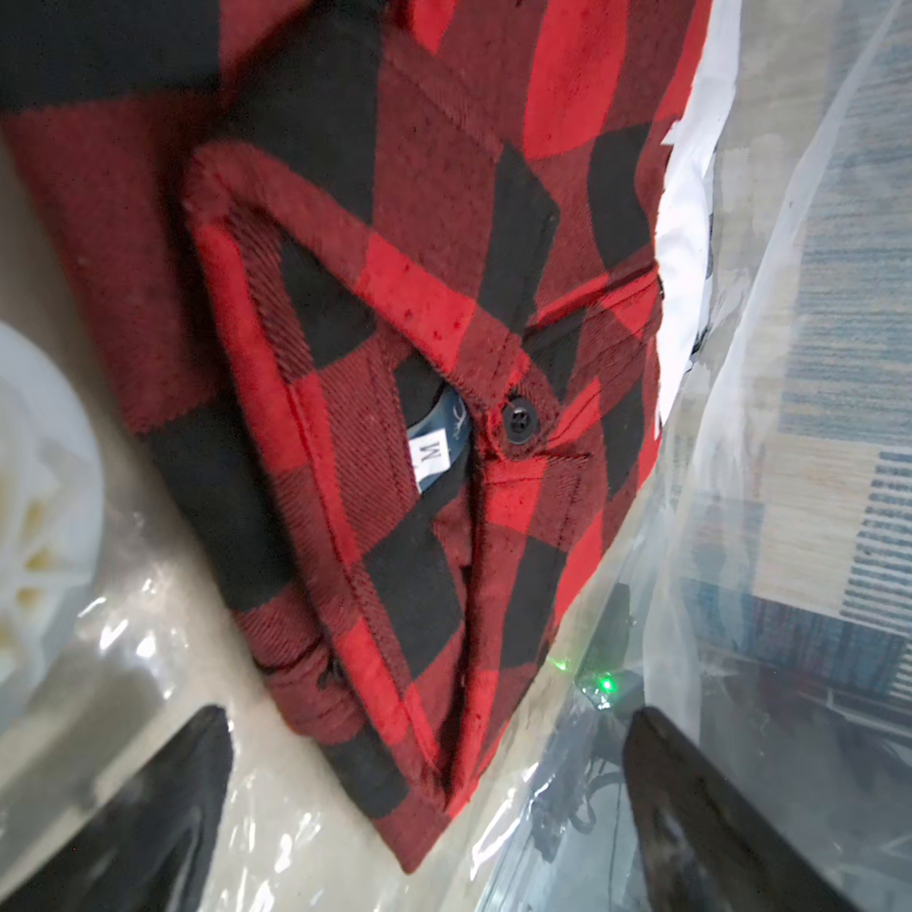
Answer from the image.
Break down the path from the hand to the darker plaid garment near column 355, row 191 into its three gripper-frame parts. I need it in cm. 1.4 centimetres left, then 8.5 centimetres up, then 2.9 centimetres forward
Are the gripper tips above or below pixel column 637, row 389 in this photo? below
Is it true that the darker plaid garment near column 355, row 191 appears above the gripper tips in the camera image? yes
